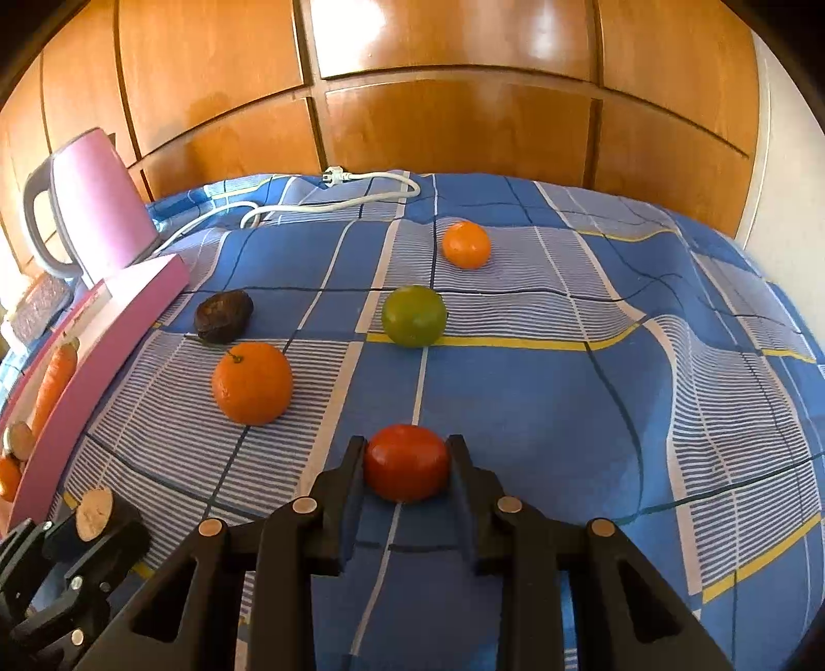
Input: To blur out the small orange at (253, 376) for privacy, which half of the image should I blur, left or right? Return JSON.
Output: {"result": "left"}
Input: If paint floods the photo upward from the bottom, does the green fruit at (413, 315) stay clear of it longer than the red tomato at (405, 460)? Return JSON.
Output: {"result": "yes"}
Input: For which would a laser rangefinder at the camera measure a shorter light flight time: the green fruit at (413, 315) or the red tomato at (405, 460)? Return JSON.
Output: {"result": "the red tomato"}
Input: To bring the green fruit at (413, 315) toward the small orange at (253, 376), should the gripper drag it leftward in the image? Return JSON.
Output: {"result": "yes"}
Input: Scanning the photo from top to bottom, do you reach the green fruit at (413, 315) after the red tomato at (405, 460)? Return JSON.
Output: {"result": "no"}
